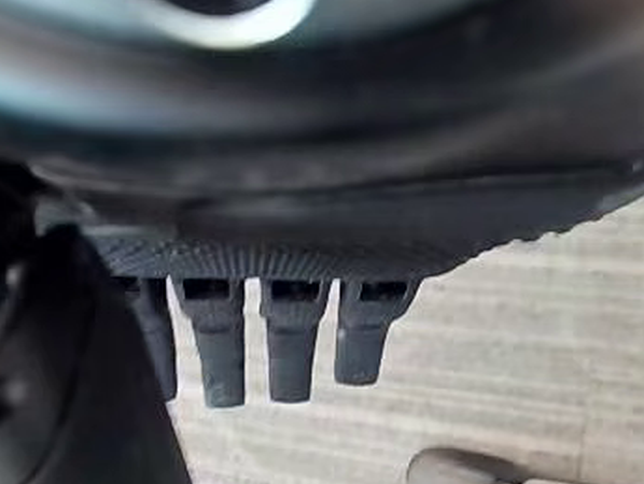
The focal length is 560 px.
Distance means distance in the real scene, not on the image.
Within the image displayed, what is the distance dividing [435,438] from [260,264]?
1.899 ft

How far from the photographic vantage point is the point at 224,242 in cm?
7.5

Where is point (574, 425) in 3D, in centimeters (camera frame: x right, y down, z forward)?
(25.7, 18.9, 57.9)

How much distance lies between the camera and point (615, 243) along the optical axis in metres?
0.60

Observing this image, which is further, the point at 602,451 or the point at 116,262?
the point at 602,451

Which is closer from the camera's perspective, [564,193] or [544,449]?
[564,193]

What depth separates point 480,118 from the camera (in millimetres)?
59

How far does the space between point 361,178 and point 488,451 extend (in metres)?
0.60

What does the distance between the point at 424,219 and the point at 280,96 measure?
28 millimetres

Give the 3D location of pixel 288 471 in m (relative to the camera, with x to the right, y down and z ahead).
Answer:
(-0.040, 0.274, 0.639)

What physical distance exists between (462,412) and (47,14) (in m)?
0.62

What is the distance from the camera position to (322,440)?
632mm

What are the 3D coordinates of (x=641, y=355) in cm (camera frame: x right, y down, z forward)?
(31.5, 11.5, 57.7)

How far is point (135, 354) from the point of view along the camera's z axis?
62mm

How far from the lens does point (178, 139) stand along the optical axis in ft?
0.18

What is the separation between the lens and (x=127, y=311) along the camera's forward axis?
0.06m

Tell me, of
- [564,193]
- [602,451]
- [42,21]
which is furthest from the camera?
[602,451]

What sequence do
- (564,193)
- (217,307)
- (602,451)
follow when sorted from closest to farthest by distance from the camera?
(564,193) → (217,307) → (602,451)

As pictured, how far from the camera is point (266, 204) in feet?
0.22

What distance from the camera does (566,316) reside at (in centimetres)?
59.3

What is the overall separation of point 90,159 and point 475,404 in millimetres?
605

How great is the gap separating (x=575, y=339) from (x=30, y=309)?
0.62 m

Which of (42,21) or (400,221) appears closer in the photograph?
(42,21)
